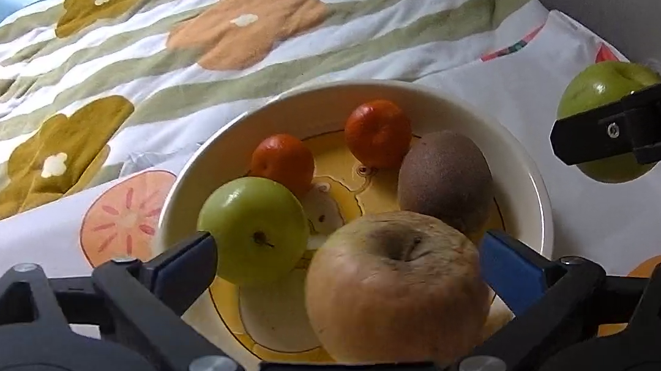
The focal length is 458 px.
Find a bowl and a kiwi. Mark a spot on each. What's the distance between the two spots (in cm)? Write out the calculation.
Bowl: pixel (533, 193), depth ≈ 21.7 cm
Kiwi: pixel (445, 178), depth ≈ 22.4 cm
Offset across the image ≈ 4.7 cm
Depth offset = 22.4 − 21.7 = 0.7 cm
Total distance = √(offset across the image² + depth offset²) = √(4.7² + 0.7²) = 4.8 cm
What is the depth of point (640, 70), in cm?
16.4
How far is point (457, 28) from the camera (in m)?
0.694
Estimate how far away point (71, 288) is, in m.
0.086
